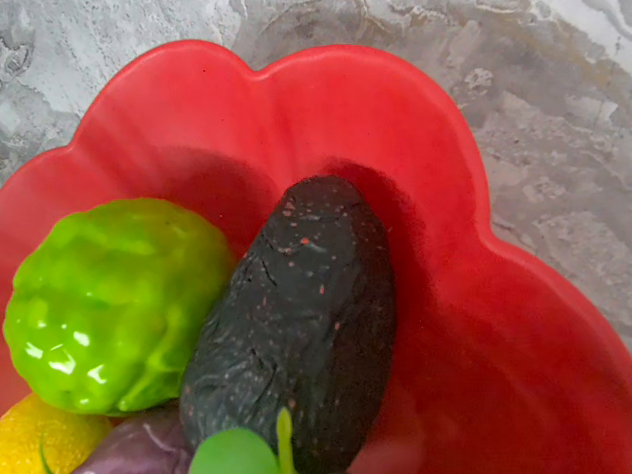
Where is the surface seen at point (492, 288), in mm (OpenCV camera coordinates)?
(43, 11, 128)

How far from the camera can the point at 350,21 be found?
212 millimetres

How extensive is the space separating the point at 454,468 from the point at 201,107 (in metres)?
0.140

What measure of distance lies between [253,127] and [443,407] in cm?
10.6

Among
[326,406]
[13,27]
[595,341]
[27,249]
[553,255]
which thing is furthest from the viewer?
[13,27]

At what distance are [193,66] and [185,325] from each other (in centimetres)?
8.3

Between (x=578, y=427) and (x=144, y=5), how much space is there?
0.269 m

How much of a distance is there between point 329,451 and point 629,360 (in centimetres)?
7.2

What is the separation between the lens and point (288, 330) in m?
0.138

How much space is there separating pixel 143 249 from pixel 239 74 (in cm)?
6.0

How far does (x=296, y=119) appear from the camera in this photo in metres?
0.168

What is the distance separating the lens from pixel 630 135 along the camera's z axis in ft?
0.518

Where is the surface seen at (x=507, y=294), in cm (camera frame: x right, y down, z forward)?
(4.5, 1.2, 12.5)

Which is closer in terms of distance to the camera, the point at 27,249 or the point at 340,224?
the point at 340,224

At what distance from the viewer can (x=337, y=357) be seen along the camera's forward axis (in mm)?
137

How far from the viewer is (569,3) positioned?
0.567 ft

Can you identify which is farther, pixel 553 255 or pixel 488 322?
pixel 553 255

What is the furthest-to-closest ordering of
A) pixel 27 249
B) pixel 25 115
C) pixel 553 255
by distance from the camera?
pixel 25 115
pixel 27 249
pixel 553 255

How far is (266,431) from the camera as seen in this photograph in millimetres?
135

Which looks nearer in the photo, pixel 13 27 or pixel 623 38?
pixel 623 38

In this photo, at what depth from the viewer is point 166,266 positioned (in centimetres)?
15.8

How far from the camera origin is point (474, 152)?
126 mm

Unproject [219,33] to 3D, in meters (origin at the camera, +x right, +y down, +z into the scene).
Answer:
(-0.047, -0.092, 0.245)
